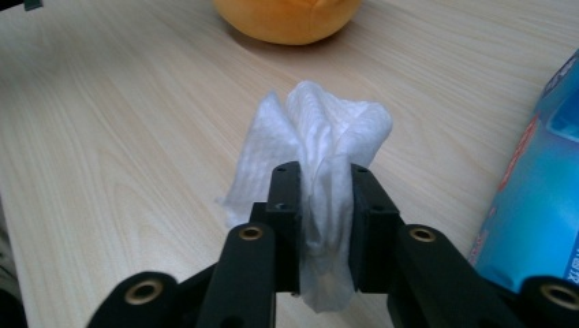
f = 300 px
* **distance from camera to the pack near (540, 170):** 0.114 m
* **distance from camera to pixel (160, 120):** 0.235 m
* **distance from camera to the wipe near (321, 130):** 0.111 m
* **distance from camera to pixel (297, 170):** 0.094 m
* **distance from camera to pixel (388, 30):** 0.278 m
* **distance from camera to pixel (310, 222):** 0.086 m
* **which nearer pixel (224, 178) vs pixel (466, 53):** Pixel (224, 178)
